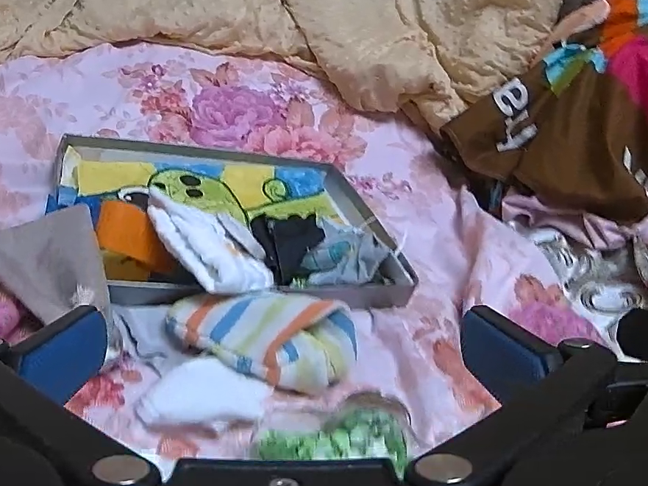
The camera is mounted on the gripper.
<question>Given that the shallow grey tray at pixel [392, 253] won't move, must the grey pouch go left or right to reach it?</question>
<answer>right</answer>
<question>To get to the grey pouch in this view, which way must the black sock slide, left or right?</question>
<answer>left</answer>
<question>Which direction, right or left, gets the brown multicoloured shirt at pixel [609, 106] over to the white cloth at pixel [204, 246]?</question>
<answer>left</answer>
<question>Versus the brown multicoloured shirt at pixel [609, 106], is the grey pouch closer or farther in camera depth?</question>
<answer>closer</answer>
